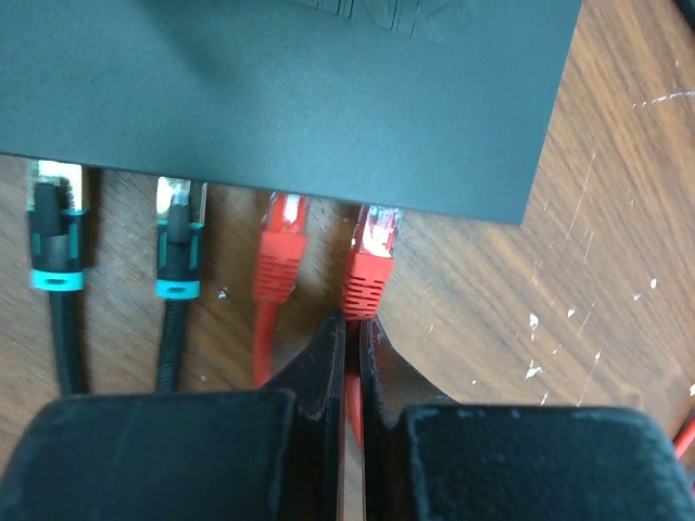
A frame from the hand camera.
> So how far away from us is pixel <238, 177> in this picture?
10.8 cm
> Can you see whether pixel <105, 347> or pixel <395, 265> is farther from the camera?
Pixel <395, 265>
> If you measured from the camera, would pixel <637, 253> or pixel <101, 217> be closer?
Pixel <101, 217>
